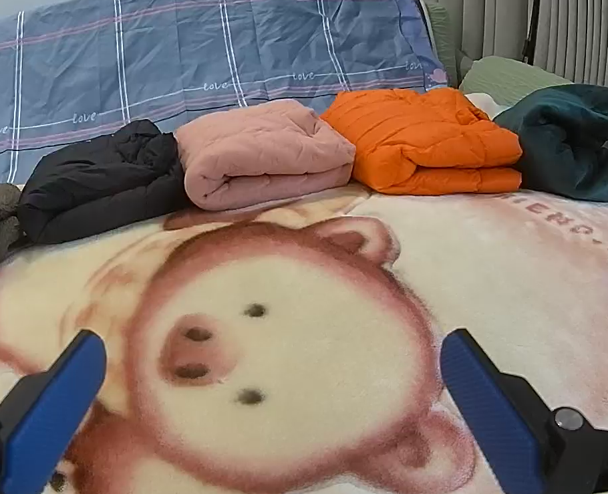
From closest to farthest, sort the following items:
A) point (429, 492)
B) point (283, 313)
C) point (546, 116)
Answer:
point (429, 492) → point (283, 313) → point (546, 116)

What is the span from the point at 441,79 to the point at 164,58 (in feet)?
2.789

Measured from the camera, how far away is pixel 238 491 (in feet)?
0.724

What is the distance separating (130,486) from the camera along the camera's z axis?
0.705ft

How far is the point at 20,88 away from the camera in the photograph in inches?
34.32

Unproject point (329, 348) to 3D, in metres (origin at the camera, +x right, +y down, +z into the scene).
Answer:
(0.021, 0.081, 0.319)

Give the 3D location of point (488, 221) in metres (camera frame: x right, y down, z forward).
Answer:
(0.216, -0.027, 0.445)

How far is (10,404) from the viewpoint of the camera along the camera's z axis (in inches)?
2.50

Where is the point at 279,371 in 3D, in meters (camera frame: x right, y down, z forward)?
(-0.017, 0.095, 0.302)

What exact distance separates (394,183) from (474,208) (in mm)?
106

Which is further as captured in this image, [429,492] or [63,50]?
[63,50]

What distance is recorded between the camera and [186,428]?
257 millimetres

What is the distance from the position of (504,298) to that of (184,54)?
1.025 meters

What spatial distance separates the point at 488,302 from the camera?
34.6 cm

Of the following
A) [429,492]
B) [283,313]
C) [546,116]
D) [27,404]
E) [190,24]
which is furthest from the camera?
[190,24]

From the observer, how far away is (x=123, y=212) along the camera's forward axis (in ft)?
1.502

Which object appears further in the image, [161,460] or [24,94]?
[24,94]

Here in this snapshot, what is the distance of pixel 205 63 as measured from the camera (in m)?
1.031

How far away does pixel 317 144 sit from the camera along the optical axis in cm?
50.3

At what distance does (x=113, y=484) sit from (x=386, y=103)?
62.5cm

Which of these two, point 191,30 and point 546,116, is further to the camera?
point 191,30

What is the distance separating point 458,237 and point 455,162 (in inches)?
4.70

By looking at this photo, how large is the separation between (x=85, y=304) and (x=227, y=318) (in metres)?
0.145
